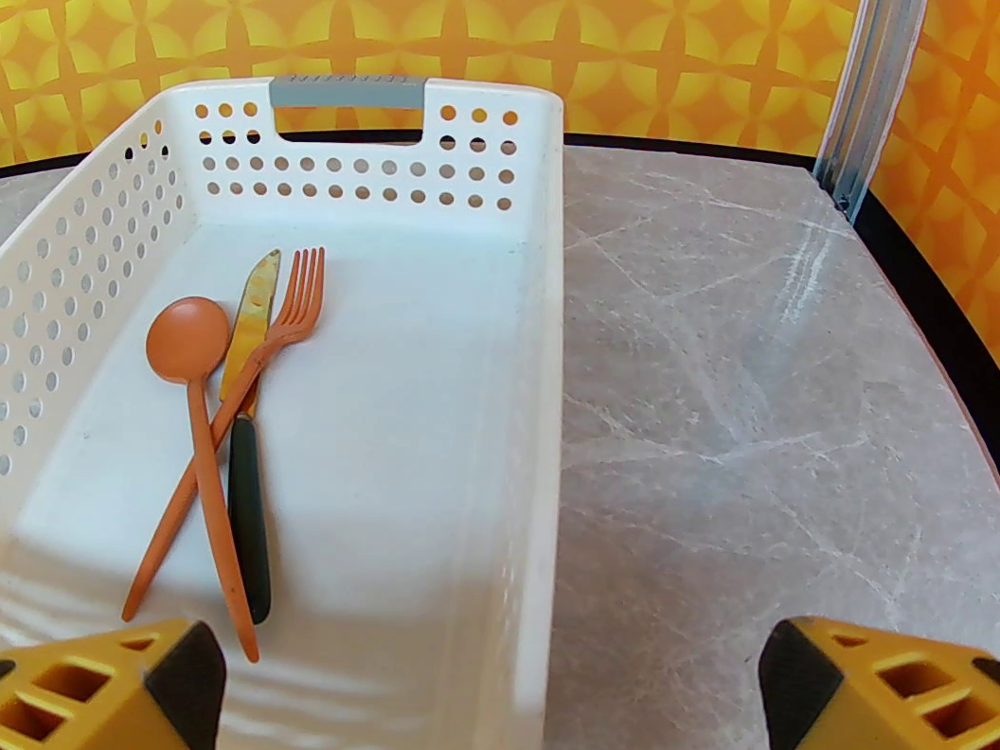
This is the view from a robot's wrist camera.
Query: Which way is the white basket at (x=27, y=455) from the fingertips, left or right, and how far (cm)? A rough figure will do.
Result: 18 cm left, approximately.
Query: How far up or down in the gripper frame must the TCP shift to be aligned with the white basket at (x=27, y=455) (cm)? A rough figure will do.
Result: The gripper should go 5 cm down.
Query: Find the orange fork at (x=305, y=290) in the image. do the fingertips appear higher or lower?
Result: In the image, the fingertips appear lower than the orange fork at (x=305, y=290).
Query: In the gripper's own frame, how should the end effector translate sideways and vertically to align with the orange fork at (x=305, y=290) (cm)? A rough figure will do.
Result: The gripper should go 8 cm left and 3 cm down.
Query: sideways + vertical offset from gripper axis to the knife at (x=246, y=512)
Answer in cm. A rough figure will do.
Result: In the gripper's own frame, pointing the fingers straight at the knife at (x=246, y=512) calls for a shift of 8 cm left and 6 cm down.
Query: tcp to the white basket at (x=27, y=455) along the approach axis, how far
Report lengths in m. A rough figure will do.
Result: 0.09 m along the approach axis.
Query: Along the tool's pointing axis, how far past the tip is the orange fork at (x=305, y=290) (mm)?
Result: It's 205 mm.
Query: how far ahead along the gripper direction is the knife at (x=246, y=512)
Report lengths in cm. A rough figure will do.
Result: Still 9 cm.
